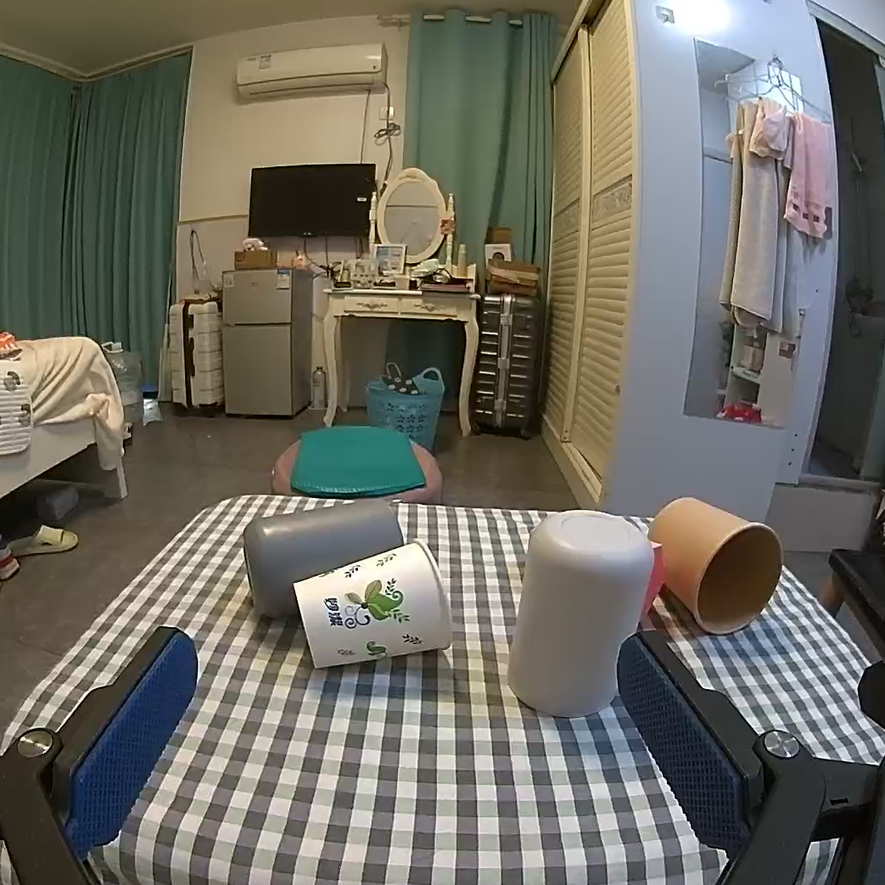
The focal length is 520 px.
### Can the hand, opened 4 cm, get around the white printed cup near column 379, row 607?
no

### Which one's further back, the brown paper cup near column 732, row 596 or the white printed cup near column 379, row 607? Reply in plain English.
The brown paper cup is the more distant one.

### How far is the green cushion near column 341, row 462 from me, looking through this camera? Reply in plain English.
76.7 cm, roughly.

